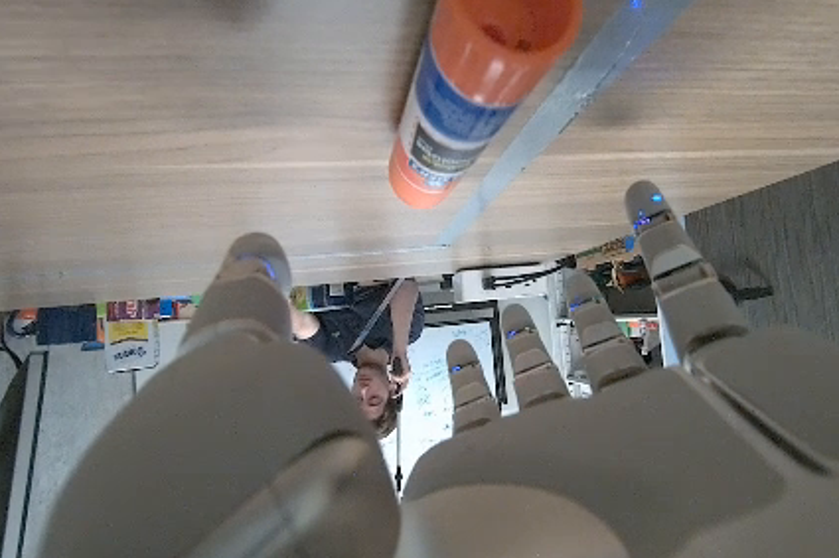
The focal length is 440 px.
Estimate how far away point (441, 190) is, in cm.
15.8
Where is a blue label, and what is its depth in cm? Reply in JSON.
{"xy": [466, 121], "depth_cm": 10.7}
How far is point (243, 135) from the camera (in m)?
0.159
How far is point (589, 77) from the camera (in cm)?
14.4
